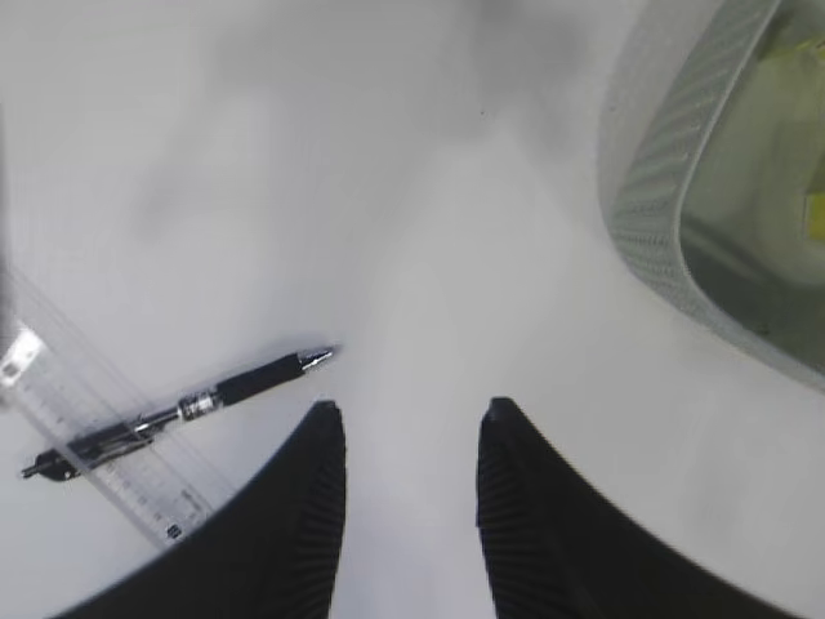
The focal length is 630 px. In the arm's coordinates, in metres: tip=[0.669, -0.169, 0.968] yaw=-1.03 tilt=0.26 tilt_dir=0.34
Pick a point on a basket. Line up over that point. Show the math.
Basket: pixel (670, 194)
Going straight down, the gripper lands at: (380, 275)
Gap right in the image ≈ 0.096 m
Gap up in the image ≈ 0.039 m
Image right, in the arm's axes = (cos(yaw), sin(yaw)) = (cos(-1.03), sin(-1.03)) = (0.515, -0.857)
Image up, in the arm's axes = (-sin(yaw), cos(yaw)) = (0.857, 0.515)
Move = gap right × image right + gap up × image up = 0.096 × (0.515, -0.857) + 0.039 × (0.857, 0.515) = (0.083, -0.062) m
Goal = tip + move = (0.669, -0.169) + (0.083, -0.062) = (0.752, -0.231) m
Length of the move = √(0.083² + (-0.062)²) = 0.104 m
Already lined up (within 0.02 m)? 0.104 ≥ 0.02, so no
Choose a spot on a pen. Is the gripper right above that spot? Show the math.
Pen: pixel (244, 384)
Going straight down, the gripper lands at: (380, 275)
Gap right in the image ≈ -0.061 m
Gap up in the image ≈ -0.046 m
Image right, in the arm's axes = (cos(yaw), sin(yaw)) = (cos(-1.03), sin(-1.03)) = (0.515, -0.857)
Image up, in the arm's axes = (-sin(yaw), cos(yaw)) = (0.857, 0.515)
Move = gap right × image right + gap up × image up = -0.061 × (0.515, -0.857) + (-0.046) × (0.857, 0.515) = (-0.071, 0.029) m
Goal = tip + move = (0.669, -0.169) + (-0.071, 0.029) = (0.598, -0.140) m
Length of the move = √((-0.071)² + 0.029²) = 0.077 m
Lined up (within 0.02 m)? 0.077 ≥ 0.02, so no
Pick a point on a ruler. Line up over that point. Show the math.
Ruler: pixel (92, 433)
Going straight down, the gripper lands at: (380, 275)
Gap right in the image ≈ -0.129 m
Gap up in the image ≈ -0.069 m
Image right, in the arm's axes = (cos(yaw), sin(yaw)) = (cos(-1.03), sin(-1.03)) = (0.515, -0.857)
Image up, in the arm's axes = (-sin(yaw), cos(yaw)) = (0.857, 0.515)
Move = gap right × image right + gap up × image up = -0.129 × (0.515, -0.857) + (-0.069) × (0.857, 0.515) = (-0.126, 0.075) m
Goal = tip + move = (0.669, -0.169) + (-0.126, 0.075) = (0.543, -0.094) m
Length of the move = √((-0.126)² + 0.075²) = 0.147 m
Already lined up (within 0.02 m)? 0.147 ≥ 0.02, so no
